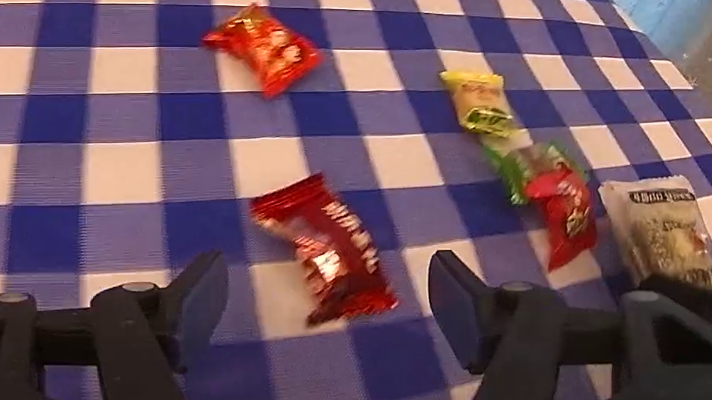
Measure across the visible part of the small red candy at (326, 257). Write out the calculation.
True size ≈ 5.0 cm
Endpoints: (289, 185), (357, 316)
Apparent size = √((357 − 289)² + (316 − 185)²) = 148 px
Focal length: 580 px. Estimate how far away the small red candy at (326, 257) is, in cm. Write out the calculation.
Distance = focal length × true size ÷ apparent size = 580 × 5.0 ÷ 148 = 19.6 cm
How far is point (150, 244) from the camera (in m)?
0.184
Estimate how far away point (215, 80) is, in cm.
24.3
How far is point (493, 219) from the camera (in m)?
0.224
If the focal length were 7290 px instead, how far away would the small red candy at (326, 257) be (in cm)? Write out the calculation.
Distance = focal length × true size ÷ apparent size = 7290 × 5.0 ÷ 148 = 246.3 cm
